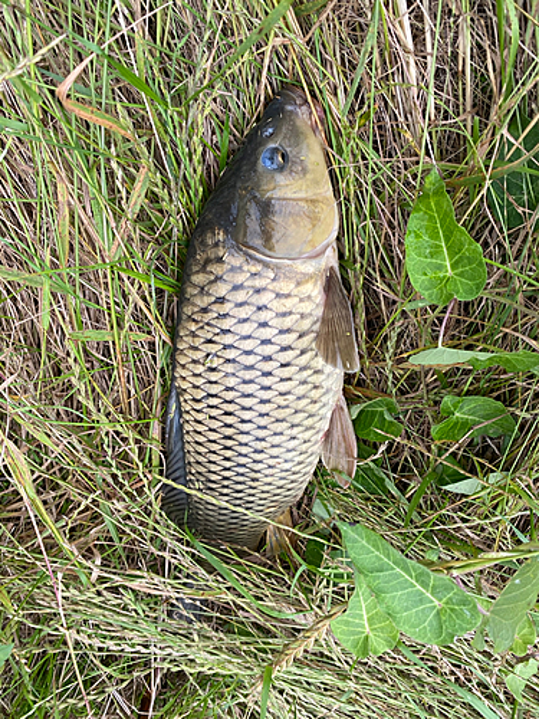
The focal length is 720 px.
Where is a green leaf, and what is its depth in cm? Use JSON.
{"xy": [410, 590], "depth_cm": 55.4}
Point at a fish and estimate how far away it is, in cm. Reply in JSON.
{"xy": [260, 338], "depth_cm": 60.7}
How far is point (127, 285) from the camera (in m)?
0.67
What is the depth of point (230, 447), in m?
0.65
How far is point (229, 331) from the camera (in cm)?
61.0
